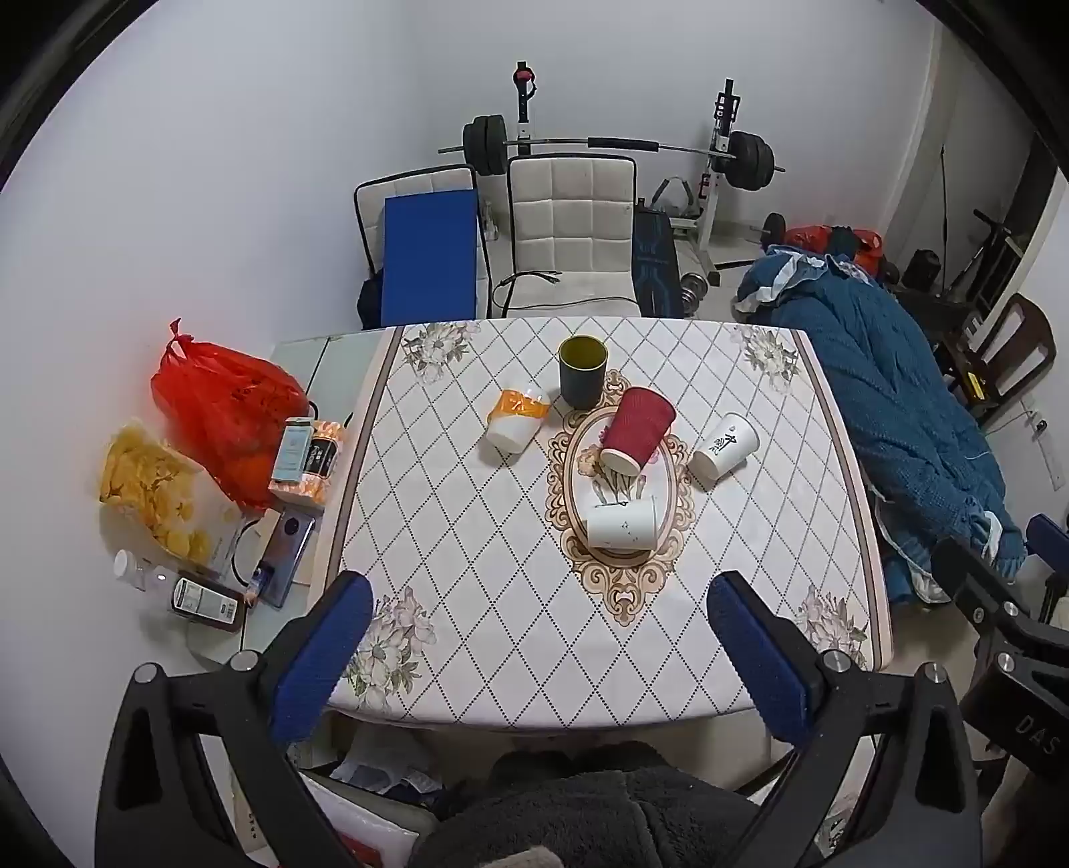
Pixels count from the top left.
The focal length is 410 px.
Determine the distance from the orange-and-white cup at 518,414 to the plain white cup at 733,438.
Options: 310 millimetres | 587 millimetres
310 millimetres
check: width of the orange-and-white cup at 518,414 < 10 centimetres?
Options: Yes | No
Yes
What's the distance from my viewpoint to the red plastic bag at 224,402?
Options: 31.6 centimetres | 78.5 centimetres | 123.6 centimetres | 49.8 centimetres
49.8 centimetres
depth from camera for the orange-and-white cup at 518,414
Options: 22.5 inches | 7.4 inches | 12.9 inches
22.5 inches
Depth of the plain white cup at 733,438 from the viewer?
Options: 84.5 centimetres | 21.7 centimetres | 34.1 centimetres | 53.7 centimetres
53.7 centimetres
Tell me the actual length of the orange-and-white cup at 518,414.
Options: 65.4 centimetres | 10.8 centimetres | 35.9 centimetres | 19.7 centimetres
10.8 centimetres
